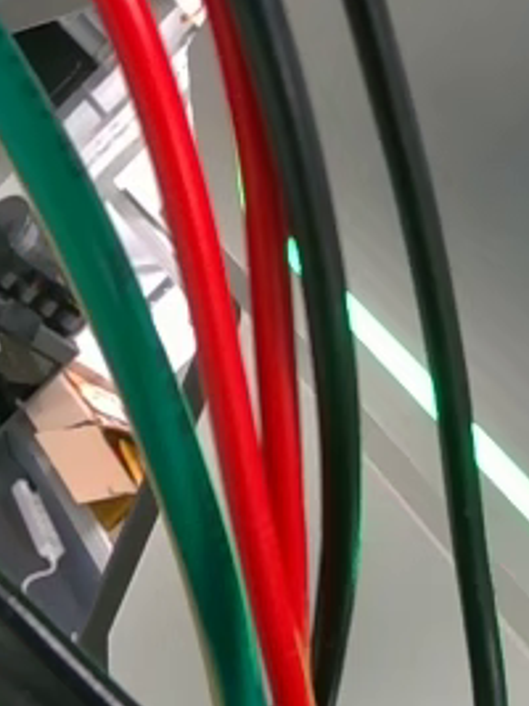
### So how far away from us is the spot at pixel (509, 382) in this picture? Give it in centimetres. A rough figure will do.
13 centimetres, roughly.

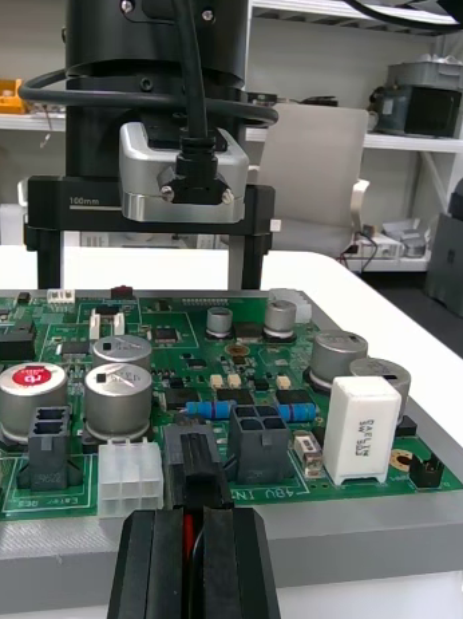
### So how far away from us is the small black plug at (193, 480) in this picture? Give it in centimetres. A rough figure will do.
11 centimetres, roughly.

